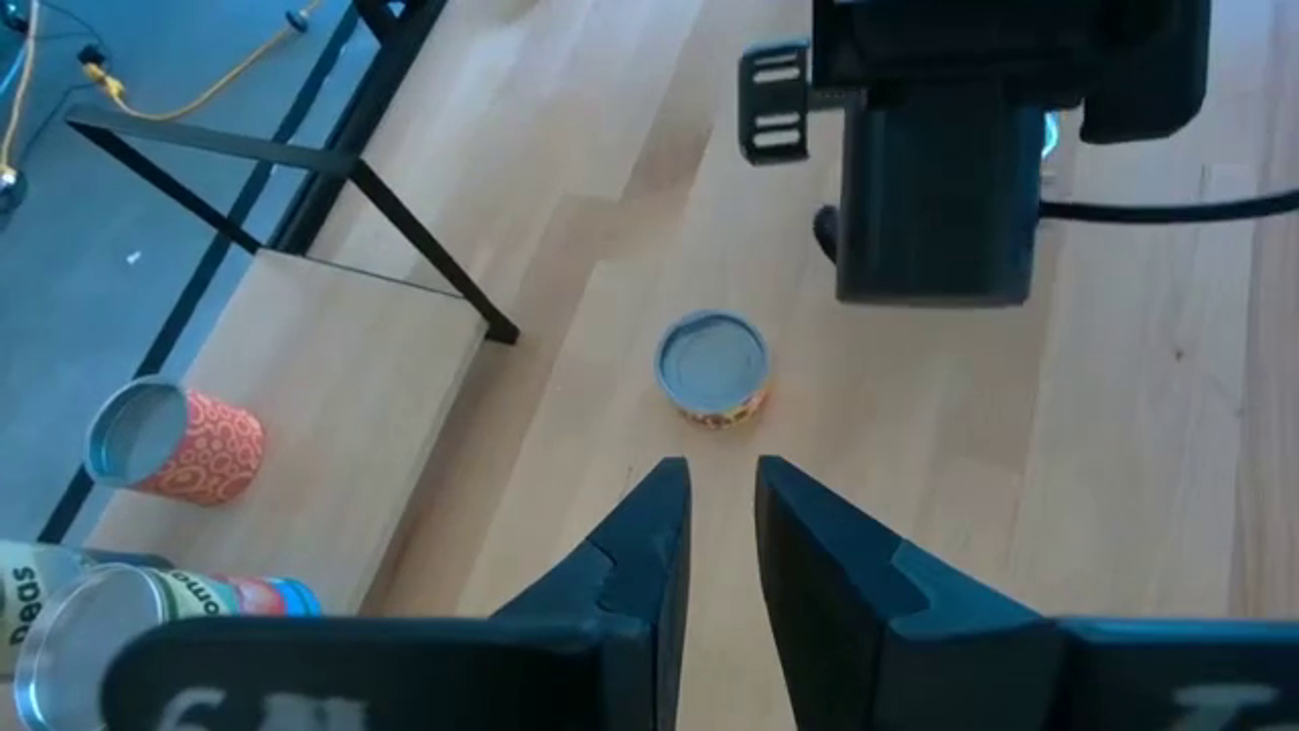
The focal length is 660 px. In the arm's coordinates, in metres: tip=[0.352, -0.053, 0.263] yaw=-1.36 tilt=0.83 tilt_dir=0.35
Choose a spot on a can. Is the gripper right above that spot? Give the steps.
Can: at (128, 597)
Going straight down, the gripper lands at: (752, 634)
Gap right in the picture ≈ -0.259 m
Gap up in the picture ≈ 0.007 m
Picture right, in the arm's axes = (cos(yaw), sin(yaw)) = (cos(-1.36), sin(-1.36)) = (0.209, -0.978)
Picture up, in the arm's axes = (-sin(yaw), cos(yaw)) = (0.978, 0.209)
Move = gap right × picture right + gap up × picture up = -0.259 × (0.209, -0.978) + 0.007 × (0.978, 0.209) = (-0.047, 0.255) m
New position = tip + move = (0.352, -0.053) + (-0.047, 0.255) = (0.305, 0.202) m
Distance to move = √((-0.047)² + 0.255²) = 0.259 m
Lined up (within 0.02 m)? 0.259 ≥ 0.02, so no
